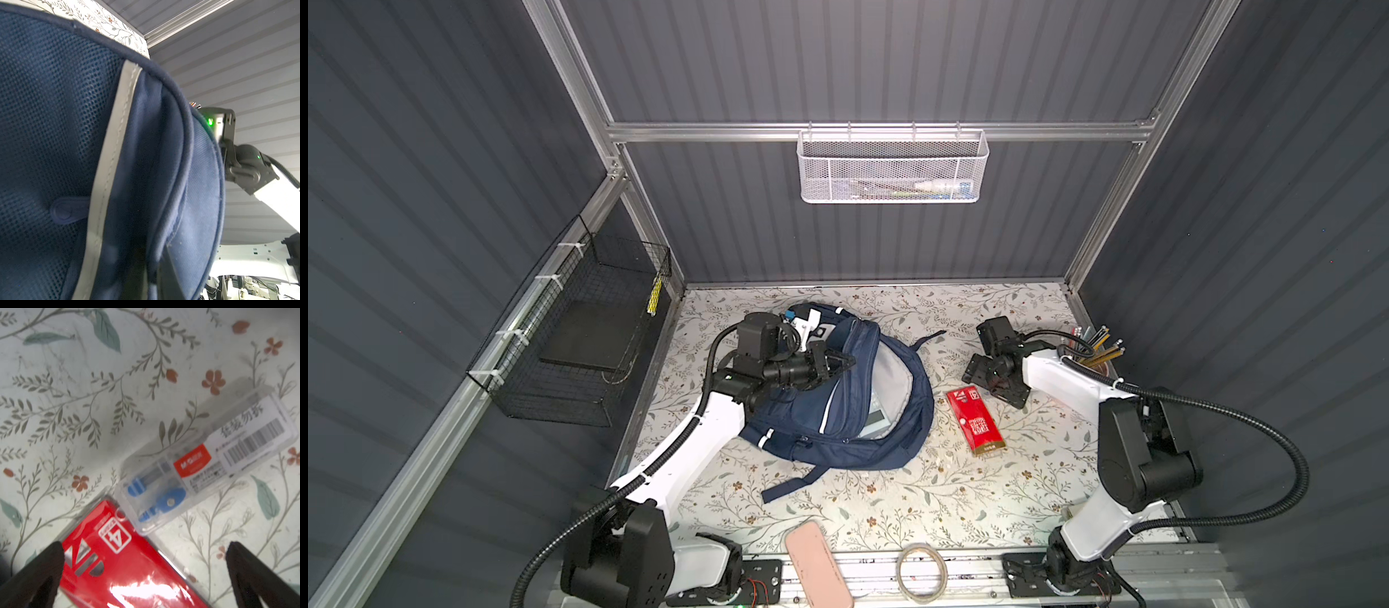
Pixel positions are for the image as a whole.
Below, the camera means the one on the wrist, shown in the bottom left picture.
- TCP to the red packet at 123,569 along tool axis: 2.4 cm
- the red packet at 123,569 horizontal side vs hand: Left
